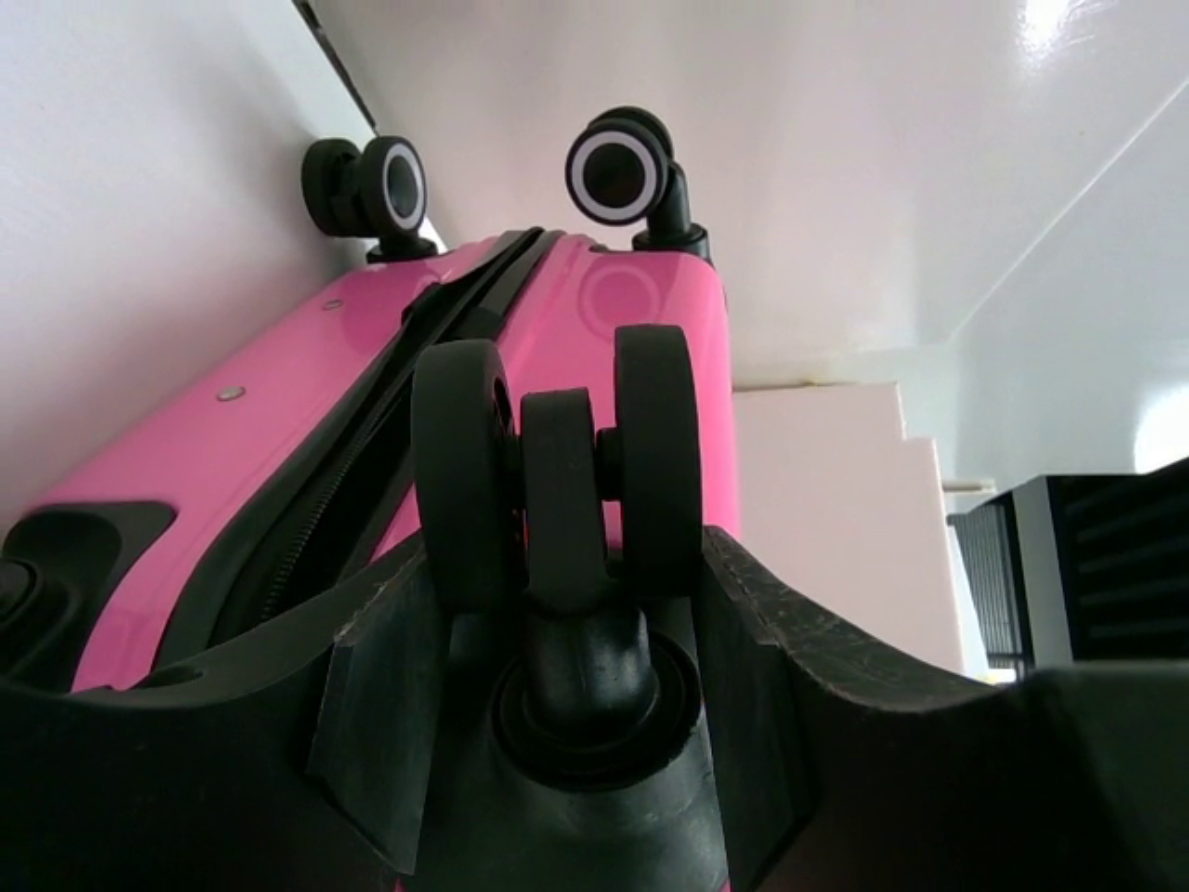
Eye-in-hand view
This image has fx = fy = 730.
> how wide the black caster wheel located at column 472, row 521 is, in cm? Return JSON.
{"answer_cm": 1.6}
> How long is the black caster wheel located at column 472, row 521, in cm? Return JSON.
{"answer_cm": 4.9}
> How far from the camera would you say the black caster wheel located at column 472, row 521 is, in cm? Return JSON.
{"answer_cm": 12.5}
